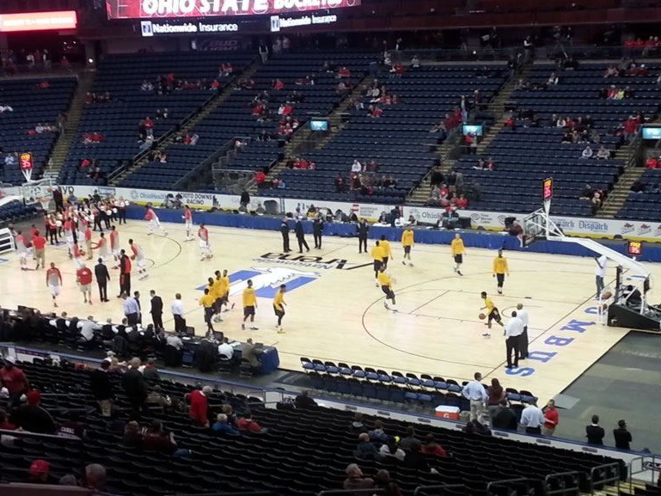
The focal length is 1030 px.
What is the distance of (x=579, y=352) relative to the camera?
24.6m

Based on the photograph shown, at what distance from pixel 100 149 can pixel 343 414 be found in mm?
34672

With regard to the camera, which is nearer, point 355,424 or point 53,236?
point 355,424

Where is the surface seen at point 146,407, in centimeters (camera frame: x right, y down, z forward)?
(-311, 272, 1759)

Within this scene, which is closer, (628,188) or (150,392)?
(150,392)

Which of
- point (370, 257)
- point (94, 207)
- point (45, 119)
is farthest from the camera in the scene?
point (45, 119)

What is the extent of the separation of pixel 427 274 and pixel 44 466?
23833 mm

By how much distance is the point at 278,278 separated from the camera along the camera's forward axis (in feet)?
97.3

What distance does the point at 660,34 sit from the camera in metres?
47.0

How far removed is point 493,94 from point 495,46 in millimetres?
4967

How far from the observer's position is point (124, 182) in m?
47.8

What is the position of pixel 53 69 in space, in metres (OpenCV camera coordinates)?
(-15.42, -9.96, 58.86)

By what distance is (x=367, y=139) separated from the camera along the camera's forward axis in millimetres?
45236

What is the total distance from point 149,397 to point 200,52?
1616 inches

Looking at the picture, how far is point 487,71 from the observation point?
47.2 m

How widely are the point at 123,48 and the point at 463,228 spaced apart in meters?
29.7

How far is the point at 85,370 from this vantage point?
2150 cm

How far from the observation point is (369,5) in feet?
171

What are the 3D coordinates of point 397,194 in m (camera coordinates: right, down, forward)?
(2.69, -2.11, 41.12)

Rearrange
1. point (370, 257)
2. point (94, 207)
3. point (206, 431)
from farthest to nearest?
1. point (94, 207)
2. point (370, 257)
3. point (206, 431)

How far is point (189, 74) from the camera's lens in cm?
5539

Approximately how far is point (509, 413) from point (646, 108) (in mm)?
24553

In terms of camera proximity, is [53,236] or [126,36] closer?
[53,236]
